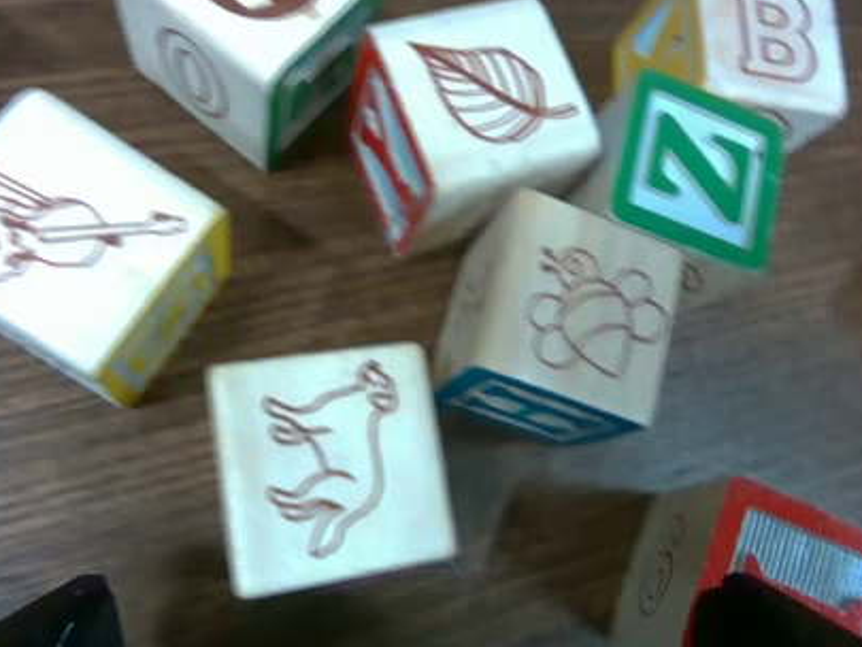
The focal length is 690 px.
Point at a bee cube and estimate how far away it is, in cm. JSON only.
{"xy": [552, 347], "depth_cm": 10.4}
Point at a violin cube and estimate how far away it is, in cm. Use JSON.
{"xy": [56, 235], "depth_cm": 9.3}
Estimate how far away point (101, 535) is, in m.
0.113
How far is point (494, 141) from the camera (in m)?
0.110
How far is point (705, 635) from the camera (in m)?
0.100
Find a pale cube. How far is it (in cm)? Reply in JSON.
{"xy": [324, 416], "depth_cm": 9.6}
